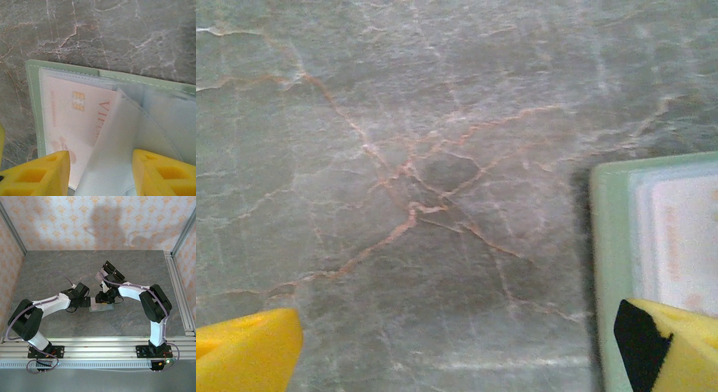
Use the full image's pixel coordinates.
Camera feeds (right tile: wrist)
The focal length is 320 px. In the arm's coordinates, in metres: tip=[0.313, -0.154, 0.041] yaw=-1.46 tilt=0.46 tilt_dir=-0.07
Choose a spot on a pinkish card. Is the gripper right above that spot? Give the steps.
Pinkish card: pixel (685, 237)
Going straight down, the gripper lands at: (450, 286)
Error right in the image: about 0.094 m
Error up in the image: about 0.018 m
Image right, in the arm's axes = (cos(yaw), sin(yaw)) = (cos(-1.46), sin(-1.46)) = (0.111, -0.994)
Image up, in the arm's axes = (-sin(yaw), cos(yaw)) = (0.994, 0.111)
Move = error right * image right + error up * image up = 0.094 * (0.111, -0.994) + 0.018 * (0.994, 0.111) = (0.028, -0.091) m
Goal = tip + move = (0.313, -0.154) + (0.028, -0.091) = (0.341, -0.245) m
Distance to move = sqrt(0.028^2 + (-0.091)^2) = 0.095 m
Lined up (within 0.02 m)? 0.095 >= 0.02, so no
